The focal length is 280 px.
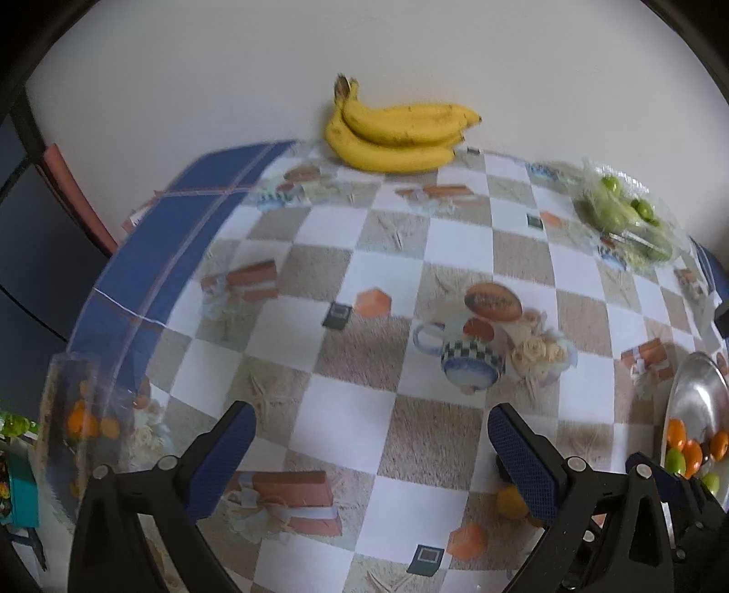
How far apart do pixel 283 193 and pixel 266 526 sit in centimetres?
36.1

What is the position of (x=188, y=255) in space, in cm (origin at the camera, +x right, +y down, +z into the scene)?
(-22.7, -8.2, 29.3)

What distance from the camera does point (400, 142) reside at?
0.293 metres

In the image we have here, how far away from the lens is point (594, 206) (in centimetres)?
24.6

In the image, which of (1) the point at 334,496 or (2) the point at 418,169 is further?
(2) the point at 418,169

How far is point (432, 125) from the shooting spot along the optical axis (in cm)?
28.0

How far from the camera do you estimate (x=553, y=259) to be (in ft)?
0.790

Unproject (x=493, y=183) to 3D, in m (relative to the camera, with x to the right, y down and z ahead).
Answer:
(0.161, -0.179, 0.307)

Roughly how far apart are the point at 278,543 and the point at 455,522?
0.127 metres

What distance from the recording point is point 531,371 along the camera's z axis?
7.66 inches

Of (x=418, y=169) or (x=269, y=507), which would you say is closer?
(x=269, y=507)

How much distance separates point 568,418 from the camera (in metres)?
0.173

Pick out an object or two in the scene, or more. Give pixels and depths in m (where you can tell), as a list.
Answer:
- table (319, 256): 0.265 m
- clear bag (84, 420)

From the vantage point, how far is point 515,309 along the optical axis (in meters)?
0.221

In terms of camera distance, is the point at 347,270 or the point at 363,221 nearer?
the point at 347,270

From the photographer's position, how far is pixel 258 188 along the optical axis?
13.36 inches

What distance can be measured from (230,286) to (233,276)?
0.043 feet

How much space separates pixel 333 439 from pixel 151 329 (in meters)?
0.240
